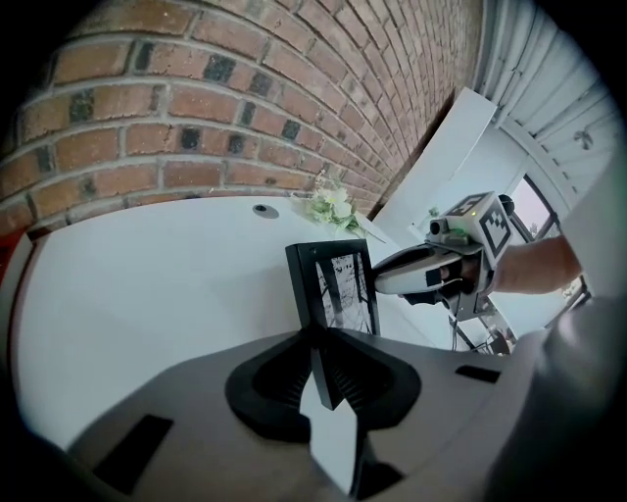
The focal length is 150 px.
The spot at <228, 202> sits 10.8 inches from the camera.
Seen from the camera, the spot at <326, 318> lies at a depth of 4.5 inches.
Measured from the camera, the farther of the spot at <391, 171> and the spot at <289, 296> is the spot at <391, 171>.
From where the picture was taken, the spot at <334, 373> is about 3.7 inches away.
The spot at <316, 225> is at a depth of 14.4 inches.
